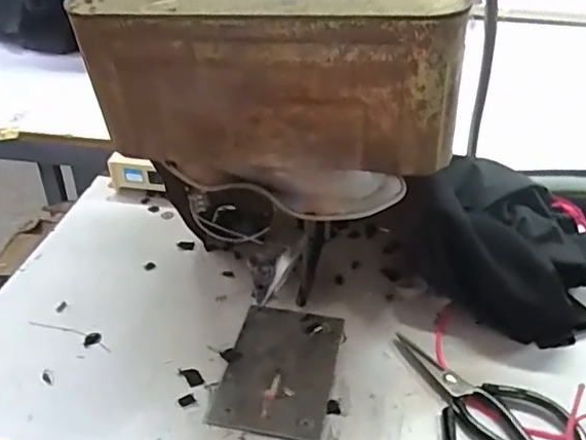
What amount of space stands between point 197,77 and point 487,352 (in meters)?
0.364

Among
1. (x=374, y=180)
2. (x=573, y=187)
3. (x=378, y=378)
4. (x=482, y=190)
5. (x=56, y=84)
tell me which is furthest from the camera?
(x=56, y=84)

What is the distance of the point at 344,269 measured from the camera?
66.0cm

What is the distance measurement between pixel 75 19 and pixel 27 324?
336mm

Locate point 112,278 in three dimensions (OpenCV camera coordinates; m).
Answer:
(-0.190, 0.061, 0.632)

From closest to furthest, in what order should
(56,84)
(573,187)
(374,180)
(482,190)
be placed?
1. (374,180)
2. (482,190)
3. (573,187)
4. (56,84)

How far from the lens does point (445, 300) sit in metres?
0.594

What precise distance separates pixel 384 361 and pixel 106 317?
272 millimetres

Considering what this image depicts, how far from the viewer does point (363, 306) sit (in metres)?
0.599

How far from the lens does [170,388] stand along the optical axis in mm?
517

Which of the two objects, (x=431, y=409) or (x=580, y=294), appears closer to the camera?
(x=431, y=409)

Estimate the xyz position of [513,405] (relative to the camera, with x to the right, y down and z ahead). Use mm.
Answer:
(181, 152, 494)

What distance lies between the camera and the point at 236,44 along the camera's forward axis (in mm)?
347

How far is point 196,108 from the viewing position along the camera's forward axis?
0.378 meters

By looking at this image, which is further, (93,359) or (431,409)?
(93,359)

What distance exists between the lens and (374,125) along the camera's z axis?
361mm

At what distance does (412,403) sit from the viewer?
504mm

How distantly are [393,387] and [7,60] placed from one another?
877mm

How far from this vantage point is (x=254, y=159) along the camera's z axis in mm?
394

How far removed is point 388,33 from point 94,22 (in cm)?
17.1

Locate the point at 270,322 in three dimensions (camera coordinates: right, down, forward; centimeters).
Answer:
(-2.2, 9.9, 58.1)

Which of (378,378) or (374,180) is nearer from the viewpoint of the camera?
(374,180)

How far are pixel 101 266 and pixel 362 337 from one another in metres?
0.288
